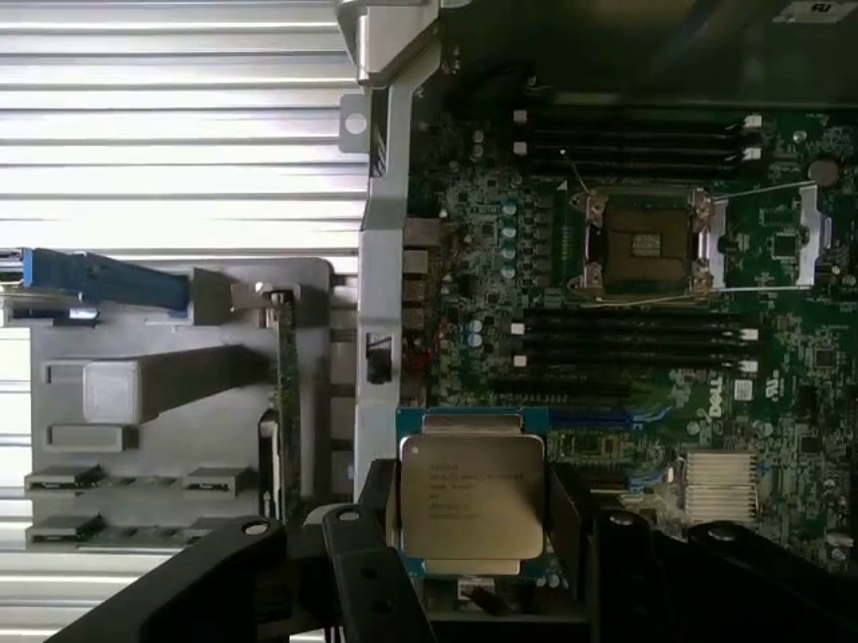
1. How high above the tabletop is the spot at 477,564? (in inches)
9.1
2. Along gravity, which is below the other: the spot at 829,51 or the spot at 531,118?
spot at 531,118
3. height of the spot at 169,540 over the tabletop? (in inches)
0.7
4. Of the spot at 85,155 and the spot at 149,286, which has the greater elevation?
spot at 149,286
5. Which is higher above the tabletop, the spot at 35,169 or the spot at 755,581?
spot at 755,581
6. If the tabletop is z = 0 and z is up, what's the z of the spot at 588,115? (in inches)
0.6
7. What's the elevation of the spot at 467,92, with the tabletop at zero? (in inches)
1.3
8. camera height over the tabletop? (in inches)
14.6
